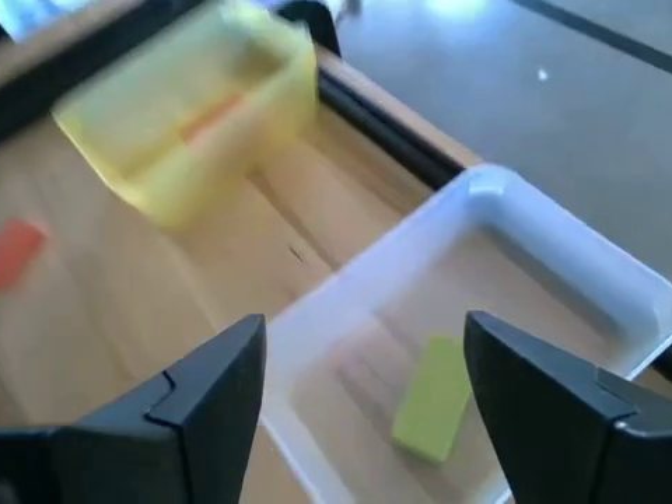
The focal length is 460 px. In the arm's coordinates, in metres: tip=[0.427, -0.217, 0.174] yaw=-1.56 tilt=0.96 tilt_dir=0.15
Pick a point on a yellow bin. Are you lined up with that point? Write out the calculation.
Yellow bin: pixel (192, 109)
Going straight down, the gripper lands at: (405, 450)
Error right in the image ≈ -0.172 m
Error up in the image ≈ 0.310 m
Image right, in the arm's axes = (cos(yaw), sin(yaw)) = (cos(-1.56), sin(-1.56)) = (0.011, -1.000)
Image up, in the arm's axes = (-sin(yaw), cos(yaw)) = (1.000, 0.011)
Move = error right · image right + error up · image up = -0.172 · (0.011, -1.000) + 0.310 · (1.000, 0.011) = (0.308, 0.175) m
Goal = tip + move = (0.427, -0.217) + (0.308, 0.175) = (0.735, -0.042) m
Distance to move = √(0.308² + 0.175²) = 0.354 m
Lined up (within 0.02 m)? 0.354 ≥ 0.02, so no
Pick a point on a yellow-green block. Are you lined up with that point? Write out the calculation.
Yellow-green block: pixel (431, 408)
Going straight down, the gripper lands at: (405, 450)
Error right in the image ≈ 0.016 m
Error up in the image ≈ 0.019 m
Image right, in the arm's axes = (cos(yaw), sin(yaw)) = (cos(-1.56), sin(-1.56)) = (0.011, -1.000)
Image up, in the arm's axes = (-sin(yaw), cos(yaw)) = (1.000, 0.011)
Move = error right · image right + error up · image up = 0.016 · (0.011, -1.000) + 0.019 · (1.000, 0.011) = (0.019, -0.016) m
Goal = tip + move = (0.427, -0.217) + (0.019, -0.016) = (0.446, -0.233) m
Distance to move = √(0.019² + (-0.016)²) = 0.025 m
Lined up (within 0.02 m)? 0.025 ≥ 0.02, so no
